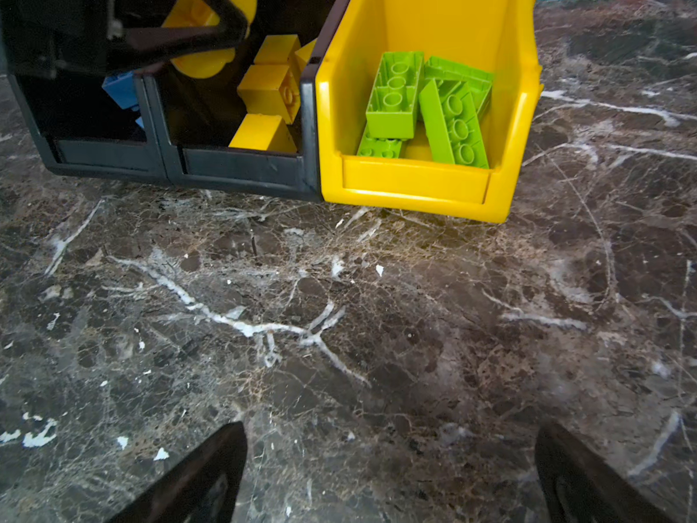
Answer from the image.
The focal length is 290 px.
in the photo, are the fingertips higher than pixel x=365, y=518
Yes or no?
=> Yes.
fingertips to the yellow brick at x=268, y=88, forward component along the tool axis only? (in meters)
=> 0.220 meters.
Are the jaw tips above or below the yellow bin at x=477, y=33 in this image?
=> Below.
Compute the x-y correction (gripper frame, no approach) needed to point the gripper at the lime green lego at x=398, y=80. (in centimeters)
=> 1.0 centimeters right / 10.6 centimeters up.
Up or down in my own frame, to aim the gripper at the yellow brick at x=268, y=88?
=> Up.
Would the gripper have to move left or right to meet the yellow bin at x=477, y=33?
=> Right.
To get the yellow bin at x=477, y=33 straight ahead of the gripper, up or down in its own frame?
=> Up.
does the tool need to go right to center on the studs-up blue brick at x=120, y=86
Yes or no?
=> No.
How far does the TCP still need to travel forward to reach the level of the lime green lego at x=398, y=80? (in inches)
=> 7.0 inches.
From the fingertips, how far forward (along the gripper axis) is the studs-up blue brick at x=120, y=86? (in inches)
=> 8.8 inches.
